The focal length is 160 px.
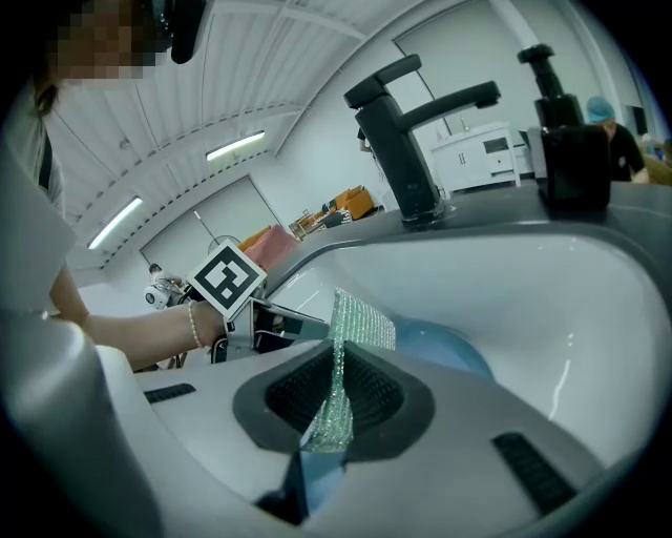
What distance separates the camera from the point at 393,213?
0.856ft

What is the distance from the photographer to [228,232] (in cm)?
371.2

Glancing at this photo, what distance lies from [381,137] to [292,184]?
16.531ft

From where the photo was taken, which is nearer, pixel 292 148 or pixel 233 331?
pixel 233 331

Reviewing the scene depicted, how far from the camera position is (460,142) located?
1.240m

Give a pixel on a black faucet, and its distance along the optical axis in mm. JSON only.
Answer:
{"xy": [404, 138], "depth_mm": 135}

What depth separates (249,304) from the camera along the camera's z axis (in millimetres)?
157

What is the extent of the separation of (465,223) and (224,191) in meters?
4.975

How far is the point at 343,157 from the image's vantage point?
287.4cm

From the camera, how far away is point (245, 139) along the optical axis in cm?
212.7

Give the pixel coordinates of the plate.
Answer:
(441, 348)

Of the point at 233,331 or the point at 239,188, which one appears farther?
the point at 239,188

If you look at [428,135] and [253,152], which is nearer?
[428,135]

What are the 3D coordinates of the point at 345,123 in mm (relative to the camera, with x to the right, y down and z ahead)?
(199, -2610, 2331)

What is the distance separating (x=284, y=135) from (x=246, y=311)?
4.627m

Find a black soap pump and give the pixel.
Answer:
(562, 127)

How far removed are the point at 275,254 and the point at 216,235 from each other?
3.493 meters

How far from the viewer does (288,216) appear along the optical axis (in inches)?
177.50

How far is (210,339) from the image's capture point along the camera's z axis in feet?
0.499

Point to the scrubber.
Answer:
(352,337)

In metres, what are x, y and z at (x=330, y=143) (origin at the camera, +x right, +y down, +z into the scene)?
(-0.101, -2.536, 2.814)
